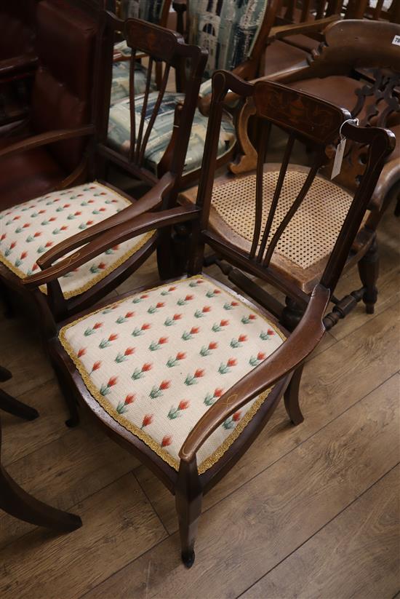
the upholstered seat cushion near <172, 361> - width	0.418m
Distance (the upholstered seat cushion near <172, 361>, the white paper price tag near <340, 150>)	0.522m
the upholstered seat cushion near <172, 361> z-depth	1.197m
